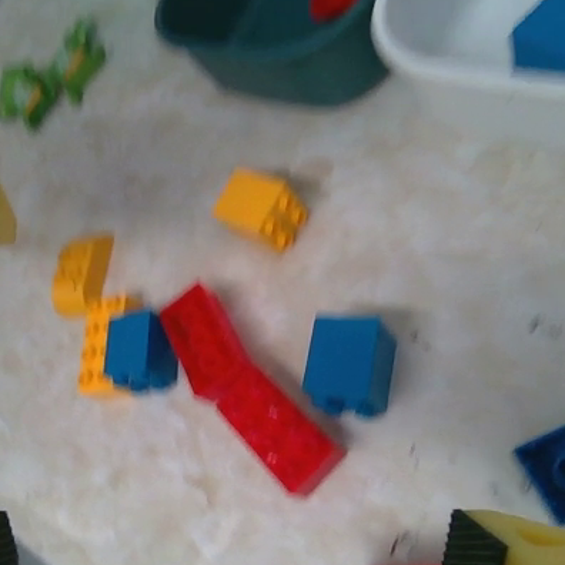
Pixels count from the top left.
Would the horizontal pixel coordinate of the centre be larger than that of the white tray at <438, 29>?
no
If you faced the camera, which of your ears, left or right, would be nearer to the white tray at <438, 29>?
left
